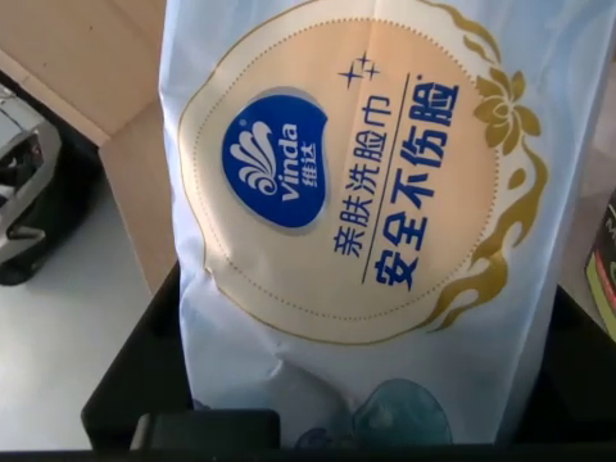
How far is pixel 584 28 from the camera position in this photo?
0.061 metres

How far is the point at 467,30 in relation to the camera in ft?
0.203

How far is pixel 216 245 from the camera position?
0.072 m

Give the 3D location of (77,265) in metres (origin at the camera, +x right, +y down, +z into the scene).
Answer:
(-0.786, 0.116, 1.426)

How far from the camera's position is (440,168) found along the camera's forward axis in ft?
0.218

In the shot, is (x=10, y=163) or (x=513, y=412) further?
(x=10, y=163)

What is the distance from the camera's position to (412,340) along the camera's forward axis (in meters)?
0.071

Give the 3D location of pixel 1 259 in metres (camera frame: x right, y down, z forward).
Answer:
(-1.024, 0.097, 1.391)

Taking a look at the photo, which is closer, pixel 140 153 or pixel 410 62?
pixel 410 62

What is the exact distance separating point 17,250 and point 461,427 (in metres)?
1.670

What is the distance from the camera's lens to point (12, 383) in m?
1.325

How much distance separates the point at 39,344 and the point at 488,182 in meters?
1.608

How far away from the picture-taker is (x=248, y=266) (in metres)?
0.072

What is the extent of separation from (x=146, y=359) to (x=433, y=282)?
5.5 centimetres

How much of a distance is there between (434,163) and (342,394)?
0.139 feet

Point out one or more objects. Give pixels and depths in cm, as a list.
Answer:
- pack [384, 218]: 6.9 cm

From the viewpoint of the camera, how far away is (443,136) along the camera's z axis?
66 mm

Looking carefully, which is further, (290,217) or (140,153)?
(140,153)
